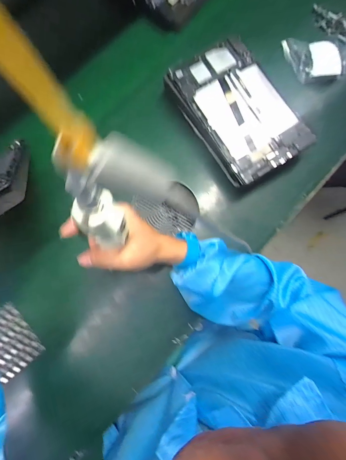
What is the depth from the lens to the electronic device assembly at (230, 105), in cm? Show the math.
Opposite edges: (198, 56), (279, 167)
True span across the view ≈ 24.4 cm
Span in pixels = √((279 - 198)² + (167 - 56)²) = 137 px
Focal length ≈ 230 px
Depth = focal length × true span / span in pixels = 230 × 24.4 / 137 = 41.0 cm
